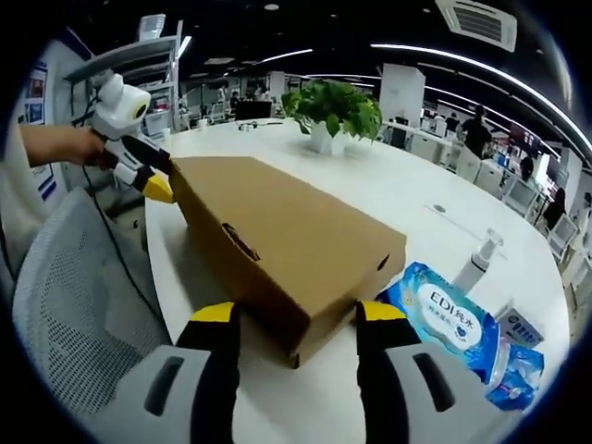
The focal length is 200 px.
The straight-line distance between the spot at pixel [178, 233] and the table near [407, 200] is 515 mm.
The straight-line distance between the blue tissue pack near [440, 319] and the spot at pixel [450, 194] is 550 mm.
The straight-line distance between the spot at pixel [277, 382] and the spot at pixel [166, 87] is 2299 mm.
